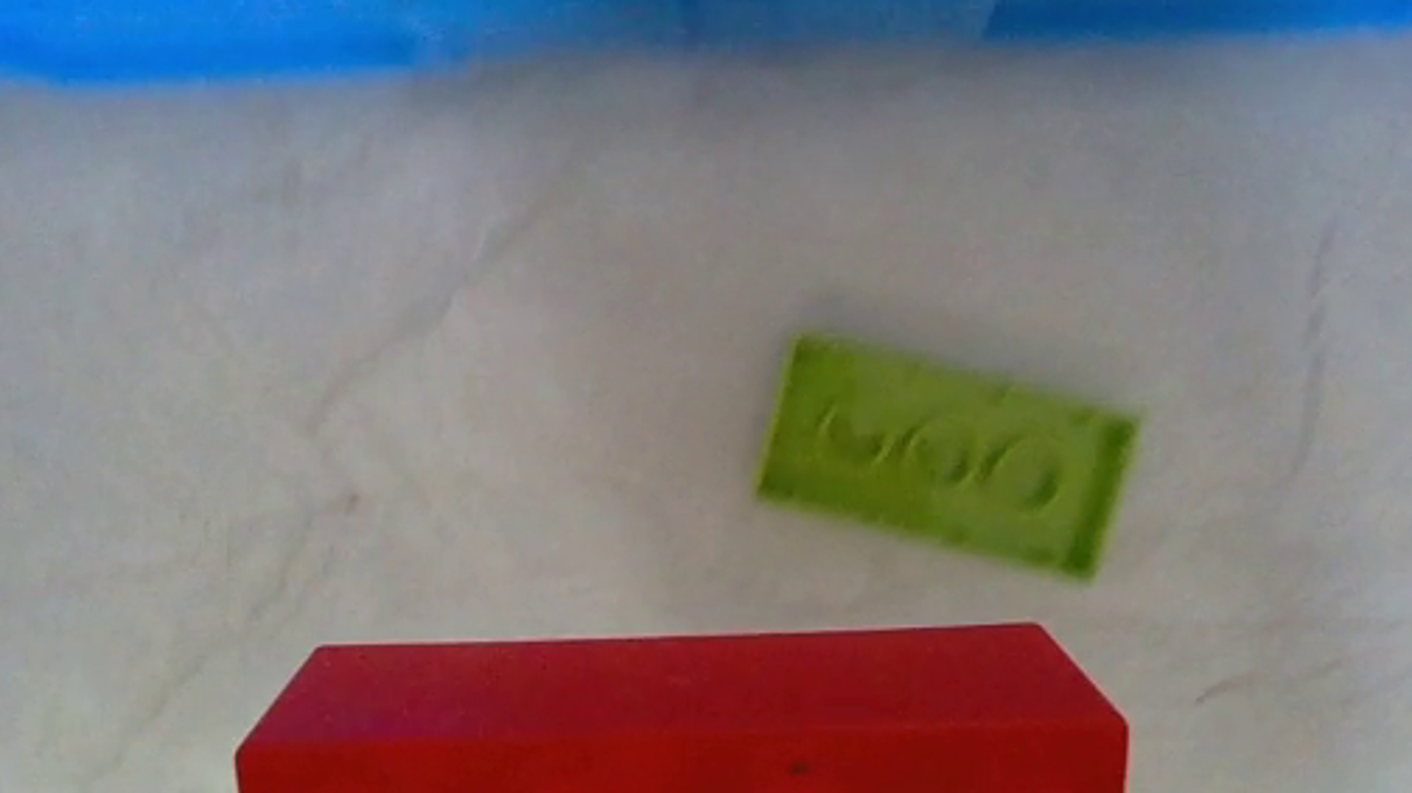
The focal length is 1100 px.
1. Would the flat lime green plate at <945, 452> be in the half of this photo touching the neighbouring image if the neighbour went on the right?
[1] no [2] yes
2
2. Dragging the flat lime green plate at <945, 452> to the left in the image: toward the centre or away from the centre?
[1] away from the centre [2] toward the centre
2
